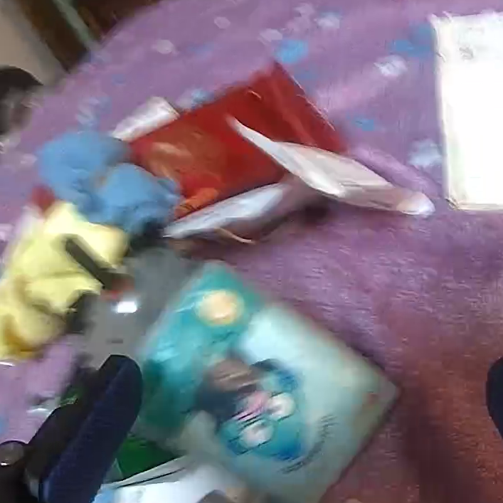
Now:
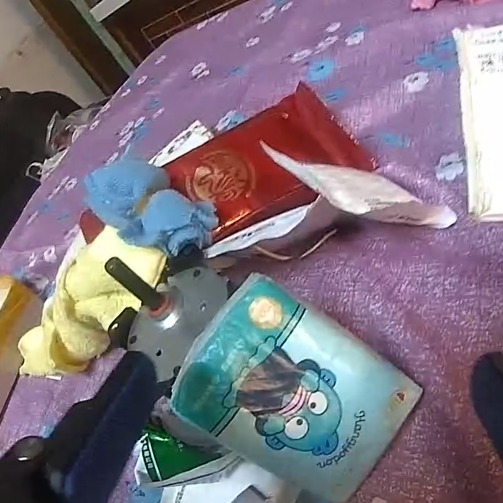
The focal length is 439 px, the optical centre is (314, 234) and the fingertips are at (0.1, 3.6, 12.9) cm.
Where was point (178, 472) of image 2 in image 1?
[138, 471]
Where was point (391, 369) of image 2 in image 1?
[364, 364]
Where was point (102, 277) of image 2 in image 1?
[58, 257]
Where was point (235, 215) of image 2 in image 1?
[200, 193]
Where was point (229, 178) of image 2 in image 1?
[194, 155]
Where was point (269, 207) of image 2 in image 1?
[235, 185]
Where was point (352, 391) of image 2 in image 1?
[321, 391]
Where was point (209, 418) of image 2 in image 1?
[166, 418]
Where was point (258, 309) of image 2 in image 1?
[217, 303]
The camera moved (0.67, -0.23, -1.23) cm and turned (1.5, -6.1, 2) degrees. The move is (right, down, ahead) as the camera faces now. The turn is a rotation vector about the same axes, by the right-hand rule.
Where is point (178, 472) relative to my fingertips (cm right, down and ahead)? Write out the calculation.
Same point in image 1: (138, 471)
Lens distortion: too large to triangulate
Estimated depth ~ 15.2 cm
Right of the camera ~ -5.5 cm
Down from the camera ~ 9.6 cm
Offset = (right, down, depth) - fingertips = (-5.5, 9.6, 15.2) - (0.1, 3.6, 12.9) = (-5.6, 6.0, 2.3) cm
Is that point where the fingertips would close? no
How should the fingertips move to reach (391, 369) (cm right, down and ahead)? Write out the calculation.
Same point in image 1: (364, 364)
Lens distortion: small
With the camera's turn undone = (364, 364) rotated by (-1.5, 6.1, -2) degrees = (418, 376)
Parallax in x = 418 - 391 = 27 px
Pixels from centre = 418 - 314 = 104 px
Depth = (focal length * move right - pixels from centre * move ahead) / parallax = (439 * 0.67 - 104 * (-1.23)) / 27 = (294.13 - (-127.92)) / 27 = 422.05 / 27 = 15.6 cm
Right of the camera ~ 2.9 cm
Down from the camera ~ 5.0 cm
Offset = (right, down, depth) - fingertips = (2.9, 5.0, 15.6) - (0.1, 3.6, 12.9) = (2.8, 1.4, 2.7) cm
Is that point where the fingertips would close? no
